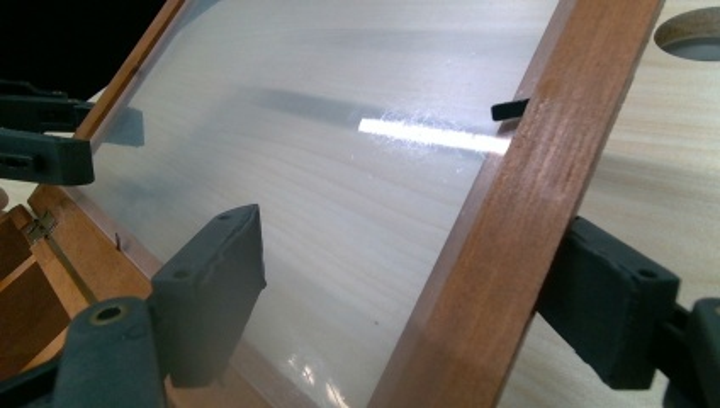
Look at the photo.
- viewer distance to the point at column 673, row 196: 0.144m.
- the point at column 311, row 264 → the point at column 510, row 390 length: 0.099m.
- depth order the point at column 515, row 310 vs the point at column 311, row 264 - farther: The point at column 311, row 264.
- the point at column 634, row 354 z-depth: 0.064m.
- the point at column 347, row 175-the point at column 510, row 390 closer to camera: The point at column 510, row 390.
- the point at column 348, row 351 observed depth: 0.146m.
